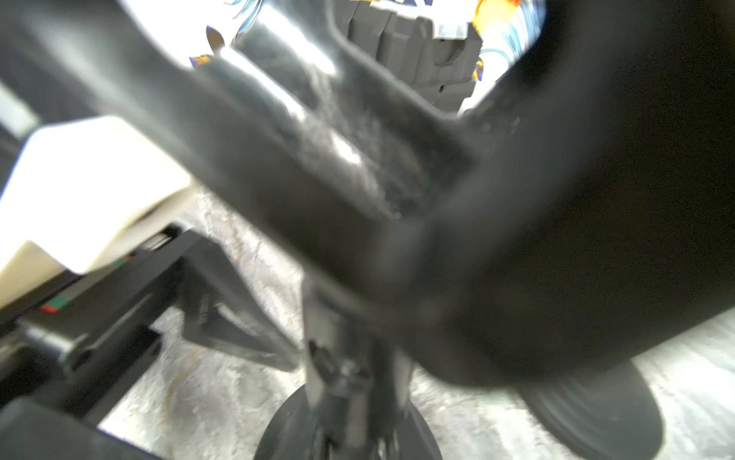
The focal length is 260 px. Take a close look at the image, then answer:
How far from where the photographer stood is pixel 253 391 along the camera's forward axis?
18.3 centimetres

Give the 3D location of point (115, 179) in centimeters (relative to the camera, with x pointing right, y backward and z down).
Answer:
(-5.3, -5.7, -0.9)

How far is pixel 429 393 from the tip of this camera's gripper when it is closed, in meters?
0.137

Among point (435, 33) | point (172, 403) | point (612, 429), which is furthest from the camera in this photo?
point (435, 33)

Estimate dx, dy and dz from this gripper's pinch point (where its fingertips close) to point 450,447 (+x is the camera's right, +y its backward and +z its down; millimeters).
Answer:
(65, -83, 92)

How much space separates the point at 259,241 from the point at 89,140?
0.746 feet

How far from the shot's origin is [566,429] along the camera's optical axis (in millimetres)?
196

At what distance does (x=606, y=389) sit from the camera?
20.7cm

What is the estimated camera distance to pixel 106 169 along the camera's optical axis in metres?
0.056

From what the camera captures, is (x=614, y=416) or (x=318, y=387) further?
(x=614, y=416)

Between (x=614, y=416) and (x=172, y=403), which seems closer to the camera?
(x=172, y=403)

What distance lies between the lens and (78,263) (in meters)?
0.060

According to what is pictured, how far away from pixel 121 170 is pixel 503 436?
257mm

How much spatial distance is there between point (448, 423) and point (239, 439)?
0.470 feet

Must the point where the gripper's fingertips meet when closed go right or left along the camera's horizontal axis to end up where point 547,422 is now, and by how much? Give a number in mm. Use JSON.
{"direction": "right", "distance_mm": 147}

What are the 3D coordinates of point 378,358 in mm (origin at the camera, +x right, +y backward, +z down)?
(5, -57, 28)

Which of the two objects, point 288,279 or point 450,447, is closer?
point 450,447

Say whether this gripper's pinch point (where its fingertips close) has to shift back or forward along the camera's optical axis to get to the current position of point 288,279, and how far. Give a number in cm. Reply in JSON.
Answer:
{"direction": "forward", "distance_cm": 15.4}

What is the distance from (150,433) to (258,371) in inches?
2.61

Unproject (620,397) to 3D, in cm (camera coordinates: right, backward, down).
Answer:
(21.3, -20.7, 12.9)

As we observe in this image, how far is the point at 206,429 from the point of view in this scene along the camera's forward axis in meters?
0.165

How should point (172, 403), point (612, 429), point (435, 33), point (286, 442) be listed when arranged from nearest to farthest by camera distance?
point (286, 442)
point (172, 403)
point (612, 429)
point (435, 33)

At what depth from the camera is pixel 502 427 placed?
19.1cm

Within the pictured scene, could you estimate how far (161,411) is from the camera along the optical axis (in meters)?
0.168

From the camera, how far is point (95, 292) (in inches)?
3.79

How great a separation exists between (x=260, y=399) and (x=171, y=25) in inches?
24.01

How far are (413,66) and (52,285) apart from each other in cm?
38.7
